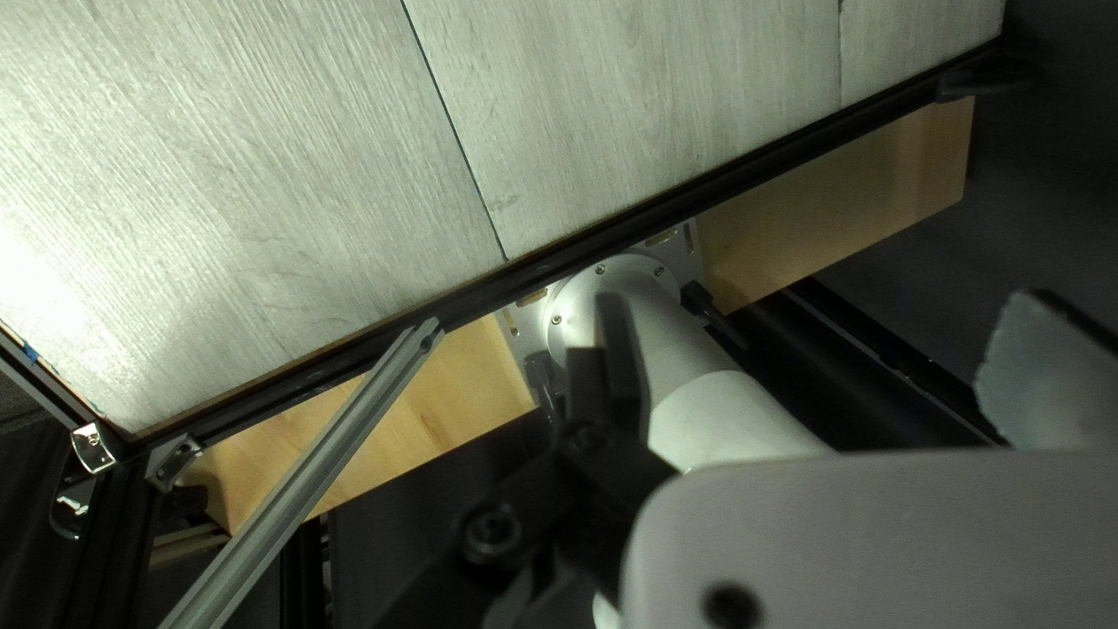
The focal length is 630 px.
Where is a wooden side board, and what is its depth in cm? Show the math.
Position in the image: (838, 215)
Opposite edges: (702, 269), (969, 142)
Span in the image = sqrt((969 - 702)^2 + (269 - 142)^2) = 296 px
True span ≈ 28.6 cm
Depth = focal length * true span / span in the image = 630 * 28.6 / 296 = 60.9 cm
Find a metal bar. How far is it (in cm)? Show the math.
Position in the image: (314, 465)
Opposite edges: (291, 467), (324, 494)
Span in the image = sqrt((324 - 291)^2 + (494 - 467)^2) = 43 px
True span ≈ 2.7 cm
Depth = focal length * true span / span in the image = 630 * 2.7 / 43 = 39.6 cm
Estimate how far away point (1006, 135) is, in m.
0.579
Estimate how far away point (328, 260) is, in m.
0.442
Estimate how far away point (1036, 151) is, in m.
0.562
